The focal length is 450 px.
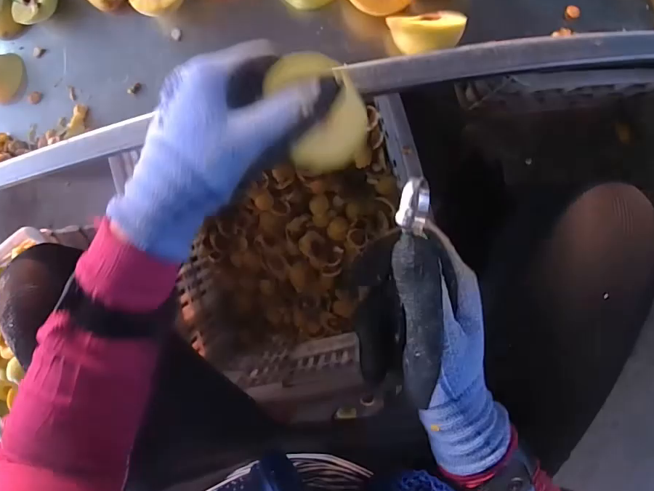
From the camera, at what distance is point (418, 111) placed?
63.5cm

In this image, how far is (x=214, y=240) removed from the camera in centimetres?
68.3

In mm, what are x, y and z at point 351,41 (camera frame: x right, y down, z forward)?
(26, -166, 341)

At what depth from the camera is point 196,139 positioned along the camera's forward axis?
0.211m

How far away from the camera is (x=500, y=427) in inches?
10.43

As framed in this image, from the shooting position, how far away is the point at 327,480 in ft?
1.056

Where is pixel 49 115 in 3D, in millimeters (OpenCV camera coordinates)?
(-272, -131, 370)

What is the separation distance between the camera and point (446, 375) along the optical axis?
0.781ft

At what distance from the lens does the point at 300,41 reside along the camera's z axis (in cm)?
34.3

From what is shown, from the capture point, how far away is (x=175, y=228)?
0.220 metres

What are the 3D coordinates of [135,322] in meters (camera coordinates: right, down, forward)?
(-0.115, 0.048, 0.251)

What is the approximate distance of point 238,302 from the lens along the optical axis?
722 millimetres
